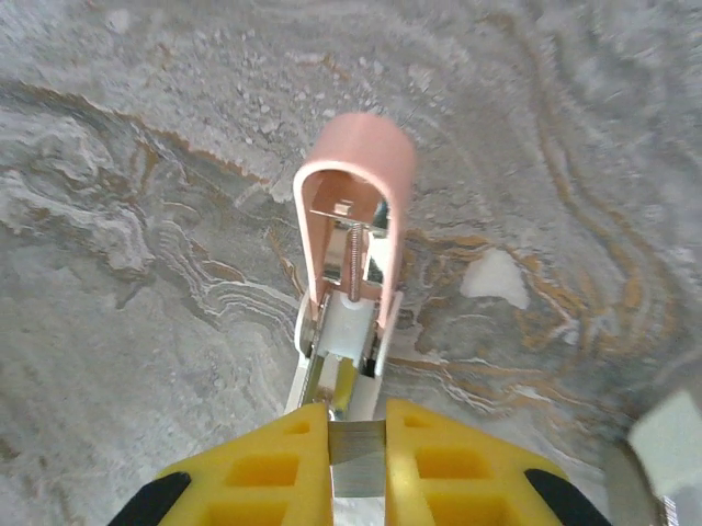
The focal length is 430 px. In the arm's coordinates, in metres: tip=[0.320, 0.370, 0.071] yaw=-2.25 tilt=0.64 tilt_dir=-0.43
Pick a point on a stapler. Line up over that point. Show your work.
Stapler: pixel (349, 263)
Where the gripper would land: (357, 425)
Offset right in the picture ≈ -0.004 m
Offset up in the picture ≈ 0.039 m
Picture right, in the arm's axes = (cos(yaw), sin(yaw)) = (cos(-2.25), sin(-2.25)) = (-0.628, -0.778)
Picture up, in the arm's axes = (-sin(yaw), cos(yaw)) = (0.778, -0.628)
Move = offset right × picture right + offset up × picture up = -0.004 × (-0.628, -0.778) + 0.039 × (0.778, -0.628) = (0.033, -0.021) m
Goal = tip + move = (0.320, 0.370) + (0.033, -0.021) = (0.353, 0.349) m
Distance to move = √(0.033² + (-0.021)²) = 0.039 m
Lined up already (within 0.02 m)? 0.039 ≥ 0.02, so no
